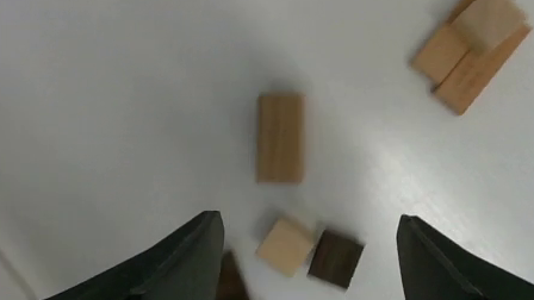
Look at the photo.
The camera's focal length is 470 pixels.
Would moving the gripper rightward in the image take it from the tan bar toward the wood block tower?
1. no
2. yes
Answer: 2. yes
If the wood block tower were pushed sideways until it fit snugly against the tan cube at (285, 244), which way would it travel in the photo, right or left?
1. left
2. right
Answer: 1. left
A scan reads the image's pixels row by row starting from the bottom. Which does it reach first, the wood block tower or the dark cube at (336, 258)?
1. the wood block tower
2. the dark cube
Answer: 2. the dark cube
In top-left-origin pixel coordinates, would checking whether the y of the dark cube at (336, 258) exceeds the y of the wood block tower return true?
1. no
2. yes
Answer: 2. yes
